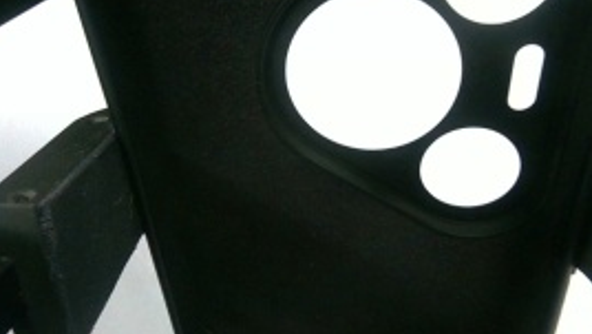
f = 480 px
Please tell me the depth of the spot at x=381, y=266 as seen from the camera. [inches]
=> 3.3 in
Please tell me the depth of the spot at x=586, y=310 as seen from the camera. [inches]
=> 7.2 in
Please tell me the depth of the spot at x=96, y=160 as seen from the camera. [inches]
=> 2.8 in
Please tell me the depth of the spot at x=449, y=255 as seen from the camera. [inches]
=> 3.2 in
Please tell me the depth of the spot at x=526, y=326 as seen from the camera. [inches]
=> 3.4 in
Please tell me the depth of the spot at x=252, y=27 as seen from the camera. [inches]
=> 2.6 in
